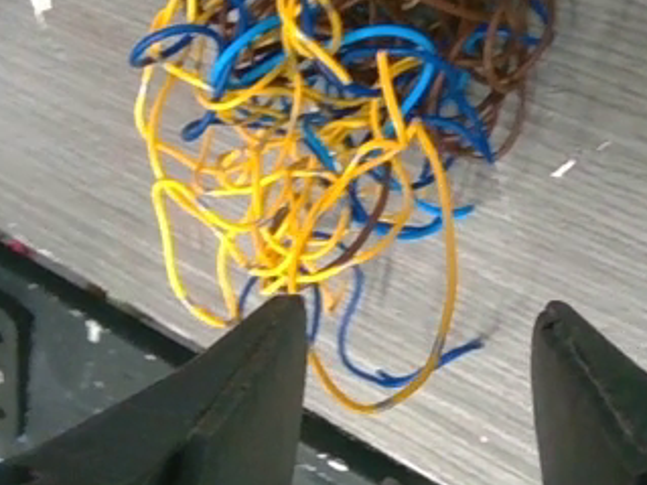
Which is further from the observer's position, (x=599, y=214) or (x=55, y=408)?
(x=55, y=408)

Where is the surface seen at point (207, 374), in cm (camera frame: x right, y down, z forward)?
(-1.3, 1.6, 10.9)

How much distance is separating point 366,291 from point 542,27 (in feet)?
0.33

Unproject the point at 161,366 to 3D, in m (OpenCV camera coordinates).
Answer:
(-0.059, 0.046, 0.337)

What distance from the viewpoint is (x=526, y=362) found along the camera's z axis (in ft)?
0.80

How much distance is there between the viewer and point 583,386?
99 mm

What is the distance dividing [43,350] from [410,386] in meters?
0.18

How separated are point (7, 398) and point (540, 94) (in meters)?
0.28

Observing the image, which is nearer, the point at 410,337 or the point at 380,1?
the point at 380,1

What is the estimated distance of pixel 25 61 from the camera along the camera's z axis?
1.055 ft

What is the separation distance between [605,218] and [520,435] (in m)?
0.07

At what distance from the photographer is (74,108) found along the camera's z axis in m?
0.32

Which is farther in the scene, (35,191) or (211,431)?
(35,191)

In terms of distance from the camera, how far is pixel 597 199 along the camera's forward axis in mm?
213

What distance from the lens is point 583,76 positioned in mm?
204

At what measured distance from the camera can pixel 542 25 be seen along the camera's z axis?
0.20 metres

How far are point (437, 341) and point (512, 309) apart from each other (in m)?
0.03

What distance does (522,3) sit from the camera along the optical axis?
19.6 cm

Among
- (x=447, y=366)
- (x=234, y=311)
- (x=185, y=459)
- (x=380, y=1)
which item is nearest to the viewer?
(x=185, y=459)

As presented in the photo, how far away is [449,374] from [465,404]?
0.034ft

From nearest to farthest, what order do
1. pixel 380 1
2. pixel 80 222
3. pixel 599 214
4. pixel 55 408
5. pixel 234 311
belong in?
pixel 380 1
pixel 599 214
pixel 234 311
pixel 80 222
pixel 55 408

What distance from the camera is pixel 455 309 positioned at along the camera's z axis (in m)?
0.25

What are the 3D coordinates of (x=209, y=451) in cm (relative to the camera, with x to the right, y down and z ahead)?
(-1.1, 2.1, 9.0)
